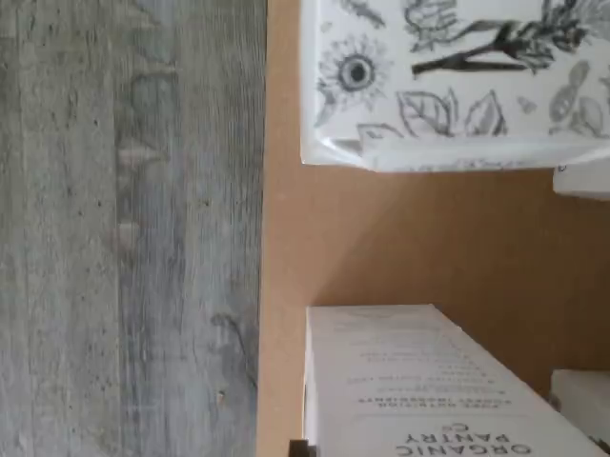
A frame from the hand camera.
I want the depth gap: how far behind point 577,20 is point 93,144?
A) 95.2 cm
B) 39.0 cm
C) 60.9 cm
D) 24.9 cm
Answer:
D
